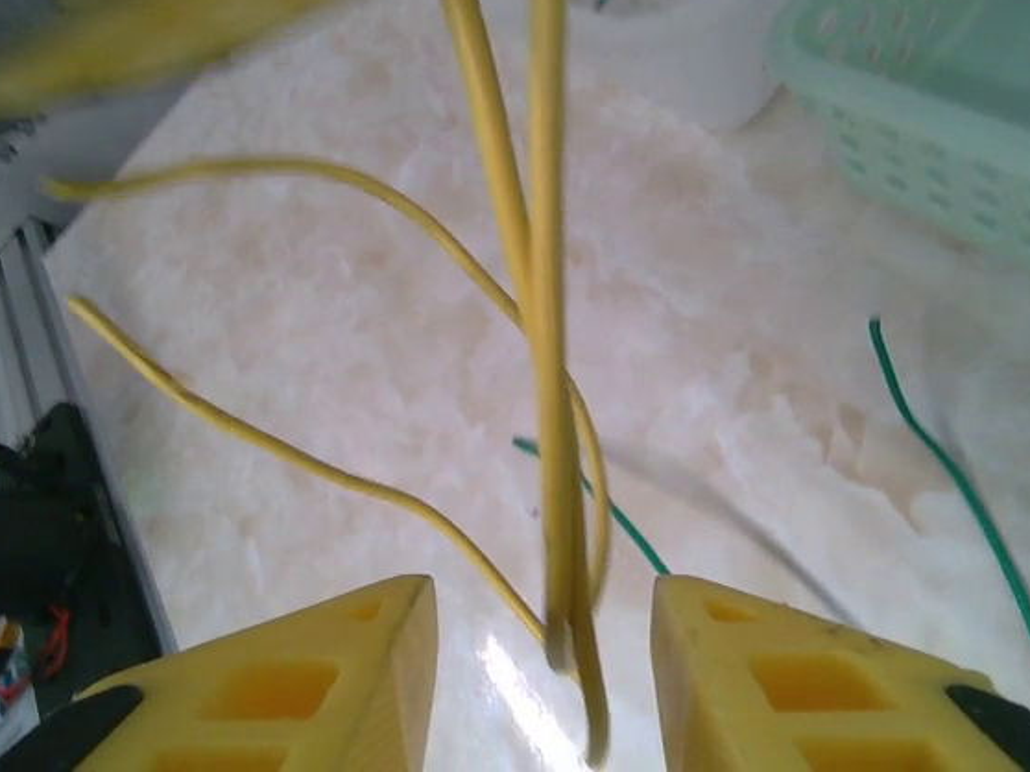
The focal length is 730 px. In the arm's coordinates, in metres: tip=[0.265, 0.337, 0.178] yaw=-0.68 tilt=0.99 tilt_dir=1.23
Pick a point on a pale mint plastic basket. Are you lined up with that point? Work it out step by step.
Pale mint plastic basket: pixel (944, 50)
Where the gripper would land, going straight down: (786, 656)
Error right in the picture ≈ 0.091 m
Error up in the picture ≈ 0.204 m
Picture right, in the arm's axes = (cos(yaw), sin(yaw)) = (cos(-0.68), sin(-0.68)) = (0.778, -0.629)
Picture up, in the arm's axes = (-sin(yaw), cos(yaw)) = (0.629, 0.778)
Move = error right × picture right + error up × picture up = 0.091 × (0.778, -0.629) + 0.204 × (0.629, 0.778) = (0.199, 0.101) m
Target = tip + move = (0.265, 0.337) + (0.199, 0.101) = (0.464, 0.438) m
Length of the move = √(0.199² + 0.101²) = 0.223 m
Lined up (within 0.02 m)? 0.223 ≥ 0.02, so no
